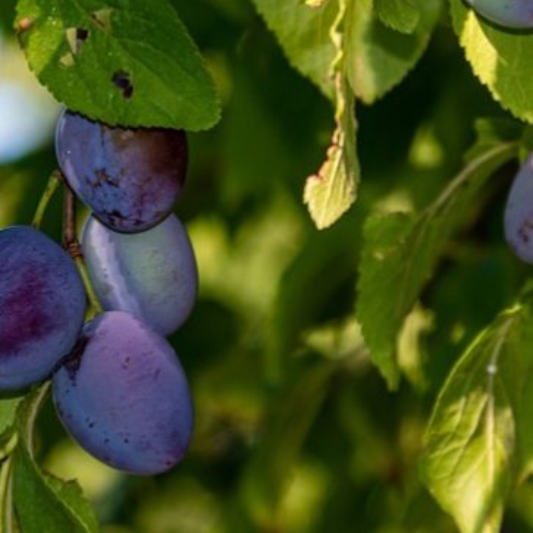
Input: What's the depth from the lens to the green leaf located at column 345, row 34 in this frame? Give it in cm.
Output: 60.1
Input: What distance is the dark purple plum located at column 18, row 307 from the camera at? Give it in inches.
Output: 24.7
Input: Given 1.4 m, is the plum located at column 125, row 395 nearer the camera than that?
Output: yes
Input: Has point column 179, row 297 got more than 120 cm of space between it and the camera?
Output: no
